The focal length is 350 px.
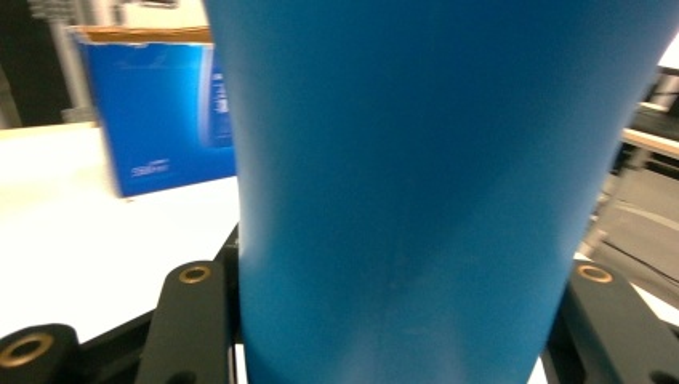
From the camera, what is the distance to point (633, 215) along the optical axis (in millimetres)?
1518

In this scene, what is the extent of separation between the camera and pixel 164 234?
34.5 cm

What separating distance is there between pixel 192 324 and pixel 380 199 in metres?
0.043

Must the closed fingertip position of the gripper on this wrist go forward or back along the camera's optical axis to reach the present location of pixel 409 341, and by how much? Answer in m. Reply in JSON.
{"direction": "back", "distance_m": 0.056}

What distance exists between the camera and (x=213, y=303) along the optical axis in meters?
0.068

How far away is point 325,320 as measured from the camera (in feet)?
0.189

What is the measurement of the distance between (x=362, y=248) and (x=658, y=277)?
1748 millimetres

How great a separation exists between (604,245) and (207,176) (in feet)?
5.375

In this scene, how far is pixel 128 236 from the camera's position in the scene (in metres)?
0.338

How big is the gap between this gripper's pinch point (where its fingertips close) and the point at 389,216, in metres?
0.066

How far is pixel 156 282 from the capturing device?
0.293m

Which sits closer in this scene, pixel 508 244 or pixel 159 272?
pixel 508 244

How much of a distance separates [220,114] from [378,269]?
1.293 ft

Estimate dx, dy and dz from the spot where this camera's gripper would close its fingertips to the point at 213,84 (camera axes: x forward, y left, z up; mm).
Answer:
(269, 146, 125)

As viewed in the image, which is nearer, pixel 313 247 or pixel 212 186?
pixel 313 247

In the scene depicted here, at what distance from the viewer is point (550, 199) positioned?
4.7 cm

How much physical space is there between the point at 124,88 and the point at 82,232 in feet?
0.477

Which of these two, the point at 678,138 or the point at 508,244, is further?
the point at 678,138

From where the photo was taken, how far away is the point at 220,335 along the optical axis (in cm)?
6.1

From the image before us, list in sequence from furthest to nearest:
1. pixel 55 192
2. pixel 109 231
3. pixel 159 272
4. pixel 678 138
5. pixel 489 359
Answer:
pixel 678 138
pixel 55 192
pixel 109 231
pixel 159 272
pixel 489 359

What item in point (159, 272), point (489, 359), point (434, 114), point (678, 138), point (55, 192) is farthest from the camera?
point (678, 138)

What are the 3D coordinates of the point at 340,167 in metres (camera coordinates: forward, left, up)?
(0.045, 0.000, 0.003)

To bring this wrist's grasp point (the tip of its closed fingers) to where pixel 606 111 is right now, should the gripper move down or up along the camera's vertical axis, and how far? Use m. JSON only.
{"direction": "up", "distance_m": 0.016}

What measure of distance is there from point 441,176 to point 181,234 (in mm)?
353

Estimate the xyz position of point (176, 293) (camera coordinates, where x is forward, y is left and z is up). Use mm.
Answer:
(70, 33, -21)

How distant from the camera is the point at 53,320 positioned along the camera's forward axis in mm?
251

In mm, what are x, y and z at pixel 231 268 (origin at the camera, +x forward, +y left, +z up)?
(84, 26, -18)
